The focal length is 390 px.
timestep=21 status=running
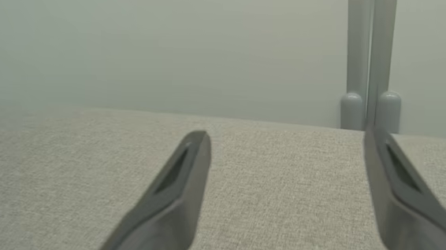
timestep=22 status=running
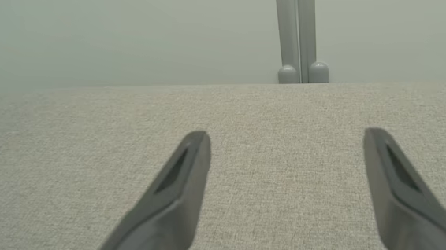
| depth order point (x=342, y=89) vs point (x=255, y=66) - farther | point (x=255, y=66) |
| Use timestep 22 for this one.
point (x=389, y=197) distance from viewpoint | 8.2 cm |
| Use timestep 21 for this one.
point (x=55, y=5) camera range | 74.0 cm |
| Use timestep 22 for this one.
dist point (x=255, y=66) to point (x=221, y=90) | 34.2 cm |
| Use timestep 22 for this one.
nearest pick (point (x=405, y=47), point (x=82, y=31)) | point (x=405, y=47) |
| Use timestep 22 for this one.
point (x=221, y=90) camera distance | 45.4 cm |
